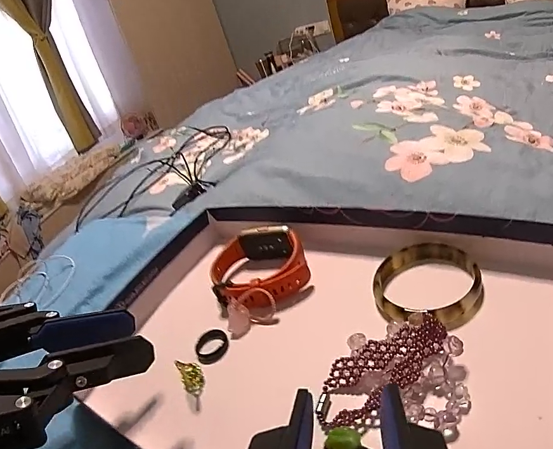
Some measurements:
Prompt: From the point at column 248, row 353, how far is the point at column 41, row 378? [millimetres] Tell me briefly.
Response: Roughly 120 millimetres.

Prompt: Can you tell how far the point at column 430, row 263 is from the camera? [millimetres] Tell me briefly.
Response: About 221 millimetres from the camera.

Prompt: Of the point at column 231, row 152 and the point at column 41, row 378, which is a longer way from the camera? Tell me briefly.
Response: The point at column 231, row 152, by depth.

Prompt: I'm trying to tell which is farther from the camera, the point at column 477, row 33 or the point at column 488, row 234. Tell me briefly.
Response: The point at column 477, row 33 is the more distant one.

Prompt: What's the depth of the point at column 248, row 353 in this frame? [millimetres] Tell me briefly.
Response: Close to 214 millimetres.

